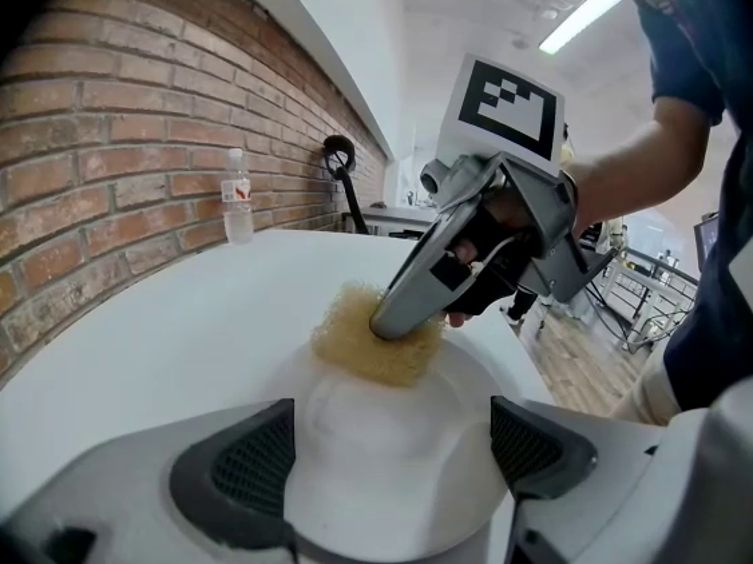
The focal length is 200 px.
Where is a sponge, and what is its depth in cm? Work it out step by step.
Pixel: (345, 341)
Opposite edges: (327, 315), (430, 358)
Span in the image = √((430 − 327)² + (358 − 315)²) = 112 px
Actual span ≈ 8.6 cm
Distance = focal length × actual span / span in the image = 200 × 8.6 / 112 = 15.4 cm
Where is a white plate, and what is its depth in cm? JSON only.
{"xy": [395, 476], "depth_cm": 8.2}
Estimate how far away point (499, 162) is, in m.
0.10
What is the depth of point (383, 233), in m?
1.45
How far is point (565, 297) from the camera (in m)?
0.13
